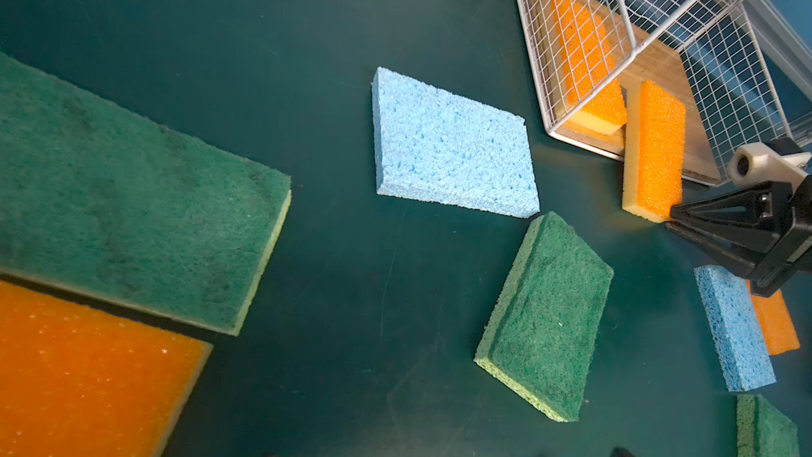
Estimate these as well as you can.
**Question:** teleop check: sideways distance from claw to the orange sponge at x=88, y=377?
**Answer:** Left: 11.7 cm.

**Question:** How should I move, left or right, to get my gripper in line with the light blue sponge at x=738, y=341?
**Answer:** Right.

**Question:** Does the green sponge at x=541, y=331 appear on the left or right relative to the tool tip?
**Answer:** Right.

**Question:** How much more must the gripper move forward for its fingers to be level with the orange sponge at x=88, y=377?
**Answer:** Approximately 1.7 cm.

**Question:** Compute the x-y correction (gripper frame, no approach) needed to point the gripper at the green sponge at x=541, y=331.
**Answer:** Right: 5.8 cm, down: 3.5 cm.

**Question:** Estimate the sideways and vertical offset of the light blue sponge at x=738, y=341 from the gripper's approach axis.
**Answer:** Right: 28.6 cm, down: 11.7 cm.

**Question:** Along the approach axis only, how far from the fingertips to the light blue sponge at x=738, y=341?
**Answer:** Approximately 18.8 cm.

